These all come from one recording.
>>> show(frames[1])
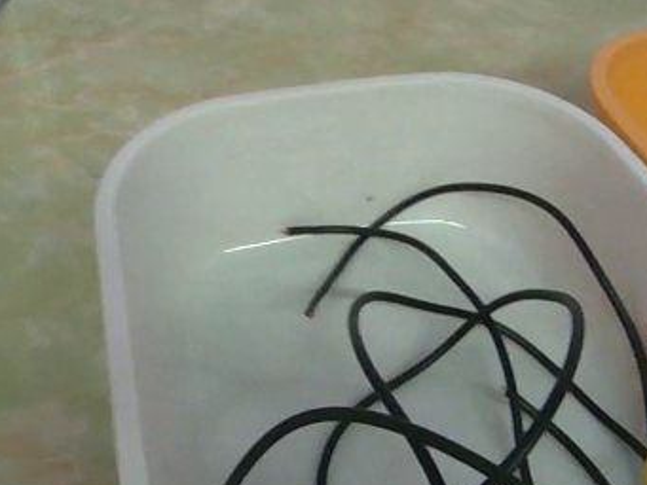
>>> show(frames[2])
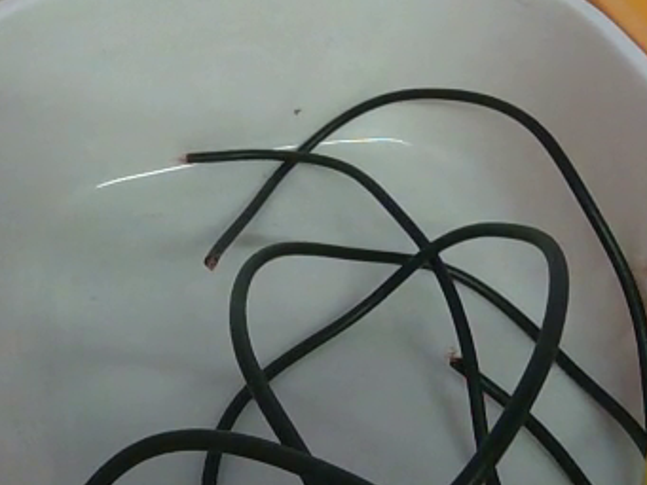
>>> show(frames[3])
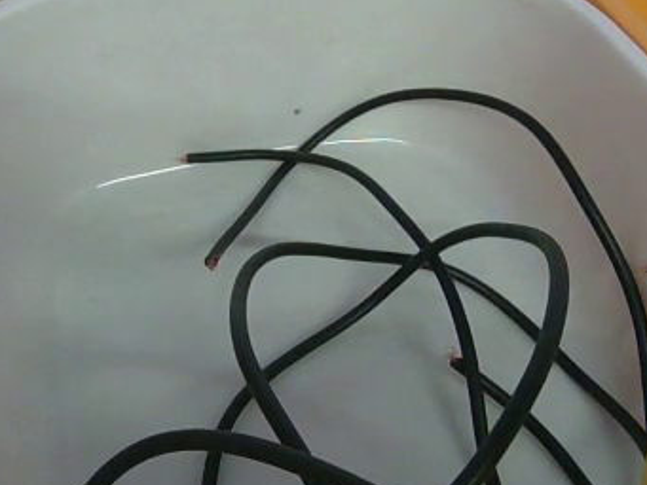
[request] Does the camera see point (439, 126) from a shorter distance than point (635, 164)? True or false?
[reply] false
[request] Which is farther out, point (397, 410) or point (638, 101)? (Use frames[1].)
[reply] point (638, 101)
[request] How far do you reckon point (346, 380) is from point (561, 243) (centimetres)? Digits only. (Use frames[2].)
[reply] 6.7
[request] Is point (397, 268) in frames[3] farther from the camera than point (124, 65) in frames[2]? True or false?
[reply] true
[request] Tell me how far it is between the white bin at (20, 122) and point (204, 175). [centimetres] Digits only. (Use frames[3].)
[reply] 5.6
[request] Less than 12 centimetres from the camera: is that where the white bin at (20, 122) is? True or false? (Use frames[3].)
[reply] false
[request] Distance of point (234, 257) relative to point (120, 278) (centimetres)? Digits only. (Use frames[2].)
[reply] 3.0
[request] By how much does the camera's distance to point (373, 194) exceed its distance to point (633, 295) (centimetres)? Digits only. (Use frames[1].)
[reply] 4.2
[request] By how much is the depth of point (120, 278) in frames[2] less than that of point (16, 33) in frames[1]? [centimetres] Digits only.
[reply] 17.9
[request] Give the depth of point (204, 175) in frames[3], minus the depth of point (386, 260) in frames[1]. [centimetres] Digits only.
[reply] -7.1
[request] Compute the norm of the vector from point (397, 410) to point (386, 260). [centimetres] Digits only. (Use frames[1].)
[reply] 6.4
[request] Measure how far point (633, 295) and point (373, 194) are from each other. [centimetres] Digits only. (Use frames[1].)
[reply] 9.3
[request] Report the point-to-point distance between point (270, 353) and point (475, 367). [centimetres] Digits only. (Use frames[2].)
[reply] 4.9
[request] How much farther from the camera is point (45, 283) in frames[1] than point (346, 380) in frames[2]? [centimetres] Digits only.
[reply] 7.8
